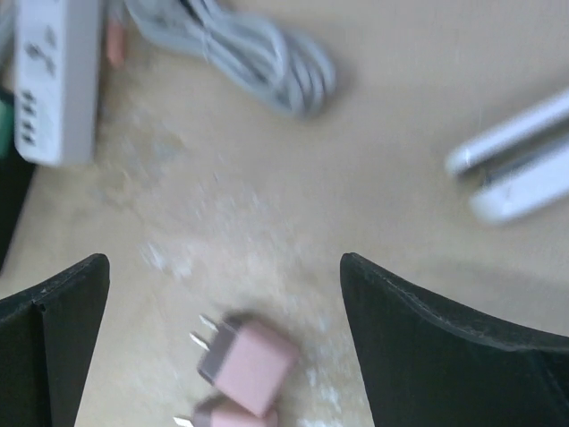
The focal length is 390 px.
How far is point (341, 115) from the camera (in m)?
0.23
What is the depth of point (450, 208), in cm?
20.3
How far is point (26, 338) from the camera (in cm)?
8.9
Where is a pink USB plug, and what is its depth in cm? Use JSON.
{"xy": [248, 362], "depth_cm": 21.2}
